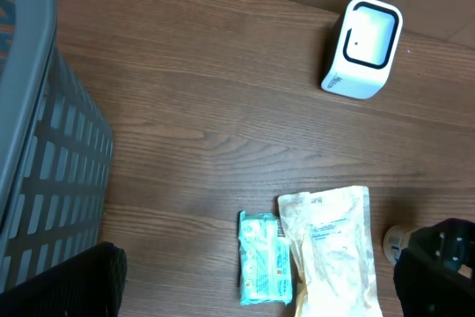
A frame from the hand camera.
To get to the teal packet in this view, which way must the white barcode scanner slide, left or right? left
Need to move the gripper toward the grey basket at (44,133) — which way sideways should it go? left
If the gripper has to avoid the white barcode scanner, which way should it move vertically in the image, up or down? down
